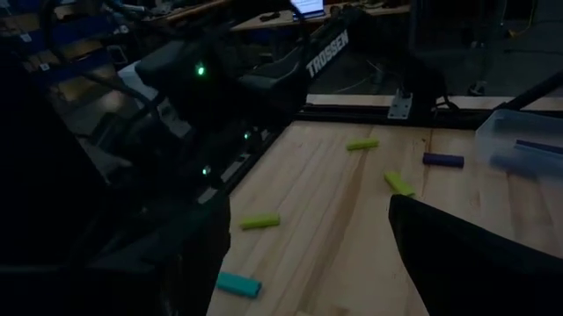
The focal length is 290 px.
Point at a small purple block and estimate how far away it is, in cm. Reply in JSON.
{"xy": [436, 159], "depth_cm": 59.4}
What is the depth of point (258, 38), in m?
3.60
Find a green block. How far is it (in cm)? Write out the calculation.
Pixel: (260, 220)
Endpoints: (239, 224), (278, 218)
Size in the image = sqrt((278 - 239)^2 + (224 - 218)^2) = 39 px
Actual size ≈ 7.8 cm
Depth = focal length * actual size / size in the image = 290 * 7.8 / 39 = 58.0 cm
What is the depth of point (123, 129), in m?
0.22
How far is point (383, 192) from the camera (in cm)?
56.2
